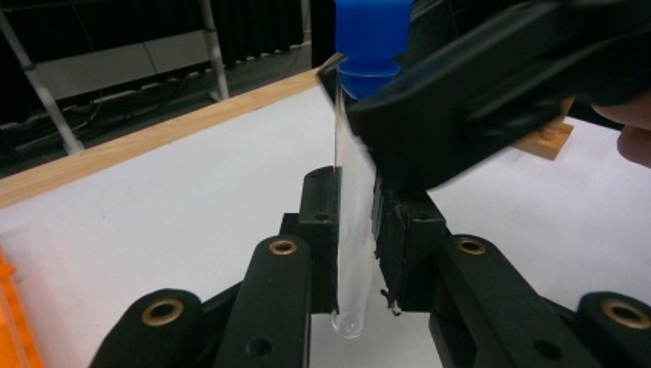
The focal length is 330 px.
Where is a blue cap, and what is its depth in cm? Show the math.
Position in the image: (372, 19)
Edge pixels: (337, 49), (406, 49)
Size in pixels = 406 - 337 = 69 px
Real size ≈ 1.3 cm
Depth = focal length × real size / size in pixels = 330 × 1.3 / 69 = 6.2 cm
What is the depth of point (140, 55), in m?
1.517
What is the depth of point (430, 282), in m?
0.078
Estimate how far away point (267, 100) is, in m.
0.530
